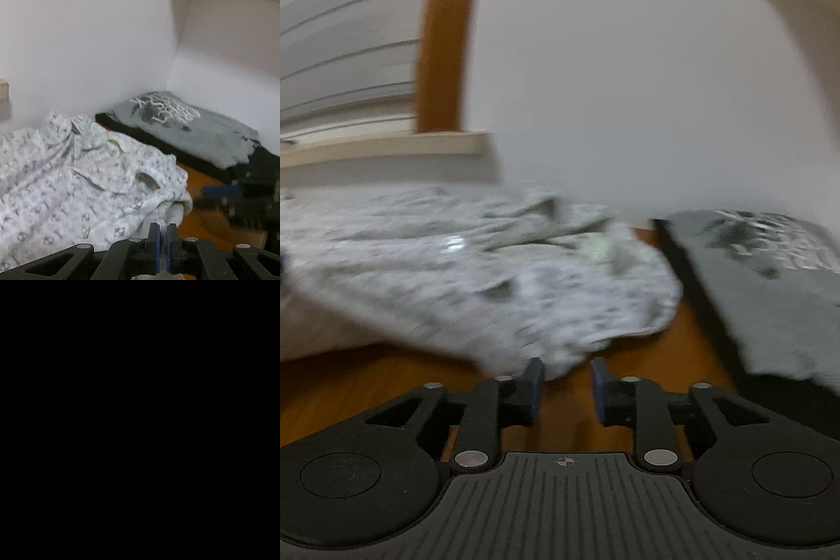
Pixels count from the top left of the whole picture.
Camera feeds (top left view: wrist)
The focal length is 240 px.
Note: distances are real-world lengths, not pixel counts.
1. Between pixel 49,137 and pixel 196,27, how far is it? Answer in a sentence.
That's roughly 0.579 meters.
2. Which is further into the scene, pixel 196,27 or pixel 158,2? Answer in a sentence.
It would be pixel 196,27.
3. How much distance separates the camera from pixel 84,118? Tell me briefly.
About 0.476 meters from the camera.
